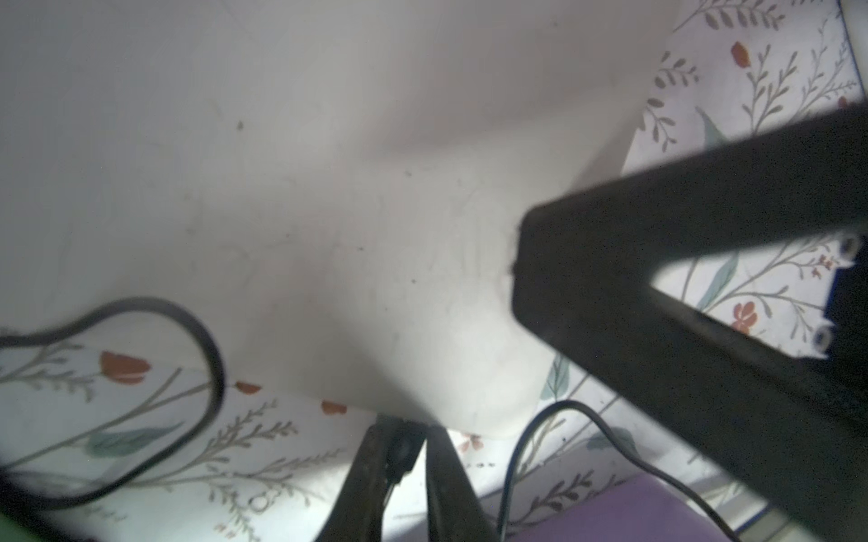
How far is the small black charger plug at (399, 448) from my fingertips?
10 mm

